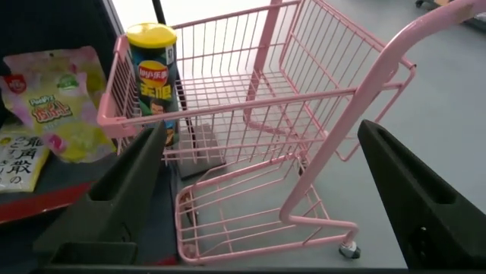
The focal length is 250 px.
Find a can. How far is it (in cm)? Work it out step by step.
Location: (153, 37)
Edges: (134, 71), (176, 64)
Apparent size = sqrt((176 - 134)^2 + (71 - 64)^2) = 43 px
Physical size ≈ 6.0 cm
Depth = focal length * physical size / apparent size = 250 * 6.0 / 43 = 34.9 cm
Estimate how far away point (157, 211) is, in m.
0.894
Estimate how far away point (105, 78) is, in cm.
58.4
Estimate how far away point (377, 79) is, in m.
0.341
